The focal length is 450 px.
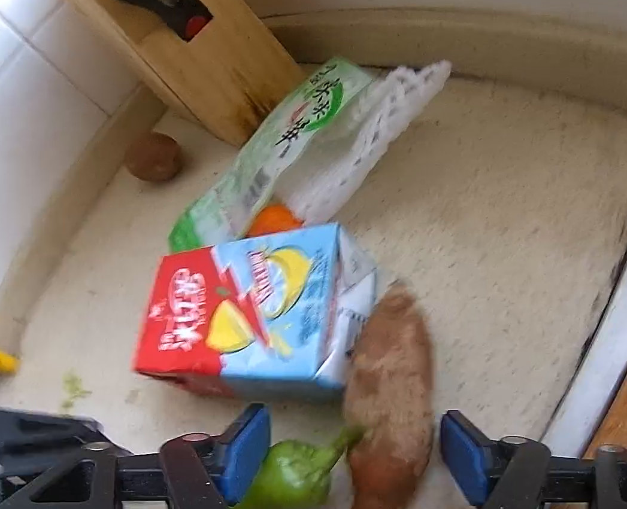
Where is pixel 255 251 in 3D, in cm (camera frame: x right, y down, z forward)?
(-2.4, -0.2, 18.7)

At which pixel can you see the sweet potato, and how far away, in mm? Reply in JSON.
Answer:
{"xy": [392, 390], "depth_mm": 138}

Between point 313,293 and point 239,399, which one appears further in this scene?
point 239,399

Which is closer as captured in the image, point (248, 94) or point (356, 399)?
point (356, 399)

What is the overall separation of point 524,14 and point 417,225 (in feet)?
0.42

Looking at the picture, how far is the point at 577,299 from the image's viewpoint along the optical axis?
0.482 ft

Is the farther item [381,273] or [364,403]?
[381,273]

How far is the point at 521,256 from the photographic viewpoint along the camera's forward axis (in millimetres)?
169

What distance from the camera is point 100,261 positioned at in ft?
1.15

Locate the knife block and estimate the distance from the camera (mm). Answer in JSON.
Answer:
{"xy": [185, 37], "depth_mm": 267}

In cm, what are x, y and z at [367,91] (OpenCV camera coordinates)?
(2.4, -7.9, 20.5)

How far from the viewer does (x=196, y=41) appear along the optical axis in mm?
273

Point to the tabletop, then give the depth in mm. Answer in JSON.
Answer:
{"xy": [509, 199], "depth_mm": 185}

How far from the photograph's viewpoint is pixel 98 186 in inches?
16.50

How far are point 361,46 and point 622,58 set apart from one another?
0.17 meters

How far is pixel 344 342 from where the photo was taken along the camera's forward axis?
0.16 metres

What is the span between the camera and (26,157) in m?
0.37

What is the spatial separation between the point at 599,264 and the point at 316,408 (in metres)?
0.13

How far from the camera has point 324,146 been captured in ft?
0.70

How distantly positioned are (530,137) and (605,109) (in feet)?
0.15
